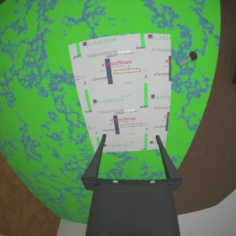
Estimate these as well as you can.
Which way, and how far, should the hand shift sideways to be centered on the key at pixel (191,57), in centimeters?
About 13.0 centimeters right, I think.

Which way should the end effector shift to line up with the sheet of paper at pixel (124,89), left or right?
Left.

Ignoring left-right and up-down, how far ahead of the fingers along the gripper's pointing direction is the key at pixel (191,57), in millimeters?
That'd be 111 millimeters.

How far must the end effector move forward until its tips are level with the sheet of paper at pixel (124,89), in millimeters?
Approx. 112 millimeters.

